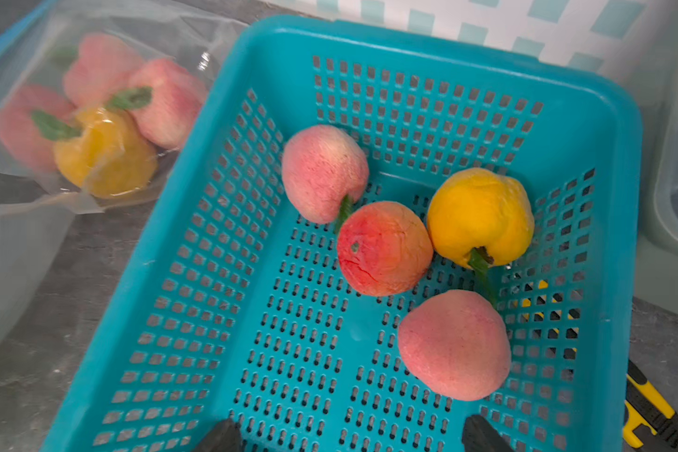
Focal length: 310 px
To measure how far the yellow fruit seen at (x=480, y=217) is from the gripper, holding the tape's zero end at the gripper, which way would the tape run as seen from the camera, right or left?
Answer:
right
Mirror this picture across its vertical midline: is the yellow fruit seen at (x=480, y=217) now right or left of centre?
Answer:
left
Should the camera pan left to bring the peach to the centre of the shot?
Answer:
no
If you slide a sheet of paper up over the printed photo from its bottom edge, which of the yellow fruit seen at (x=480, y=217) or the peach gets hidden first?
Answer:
the peach
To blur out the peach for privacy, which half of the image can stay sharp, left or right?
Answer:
left
